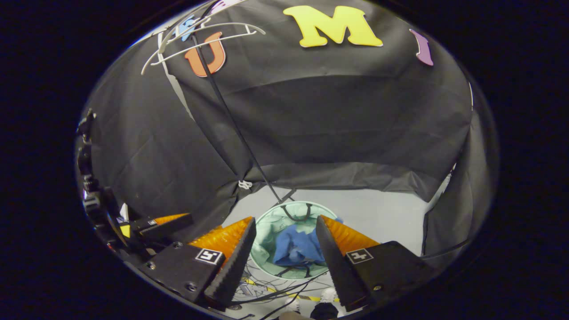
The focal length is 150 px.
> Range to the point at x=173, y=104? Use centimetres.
52.1 centimetres
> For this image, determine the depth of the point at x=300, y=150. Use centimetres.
78.6 centimetres
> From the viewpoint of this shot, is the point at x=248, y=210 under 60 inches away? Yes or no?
yes
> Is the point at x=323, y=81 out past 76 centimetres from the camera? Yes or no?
no
